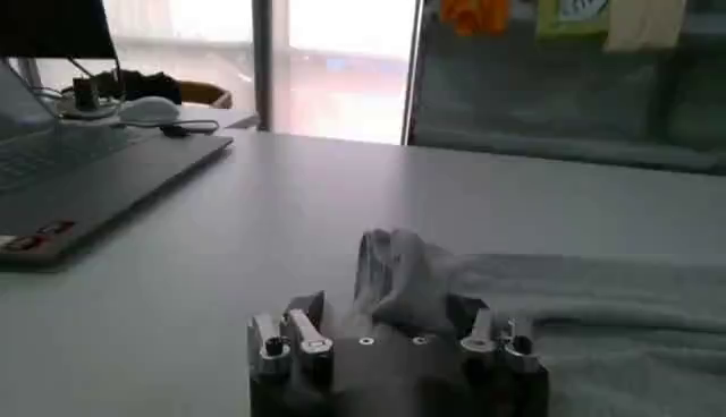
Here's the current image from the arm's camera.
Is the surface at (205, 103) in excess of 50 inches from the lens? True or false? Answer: true
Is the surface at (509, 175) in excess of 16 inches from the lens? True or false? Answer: true
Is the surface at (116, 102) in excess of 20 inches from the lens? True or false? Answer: true
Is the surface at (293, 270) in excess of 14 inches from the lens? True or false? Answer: false
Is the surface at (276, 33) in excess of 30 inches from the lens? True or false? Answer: true
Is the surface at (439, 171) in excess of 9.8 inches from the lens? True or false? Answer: true
